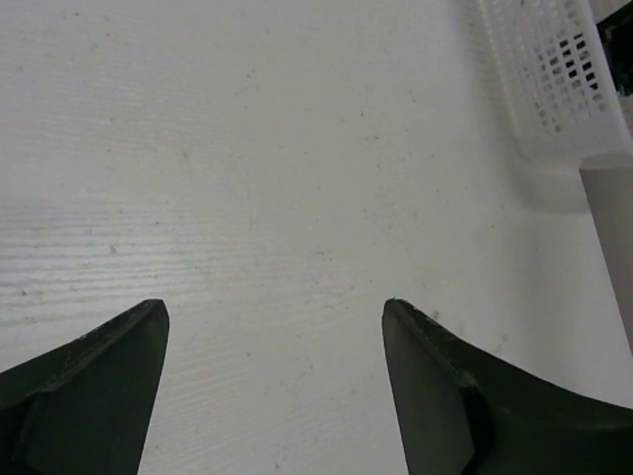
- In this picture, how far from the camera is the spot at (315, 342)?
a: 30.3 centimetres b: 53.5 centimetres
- a
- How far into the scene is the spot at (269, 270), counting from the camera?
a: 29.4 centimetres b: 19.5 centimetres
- a
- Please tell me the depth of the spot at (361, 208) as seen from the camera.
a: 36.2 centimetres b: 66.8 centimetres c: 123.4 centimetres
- a
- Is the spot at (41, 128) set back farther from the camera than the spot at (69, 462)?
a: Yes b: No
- a
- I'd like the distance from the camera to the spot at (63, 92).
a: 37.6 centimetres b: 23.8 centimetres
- b
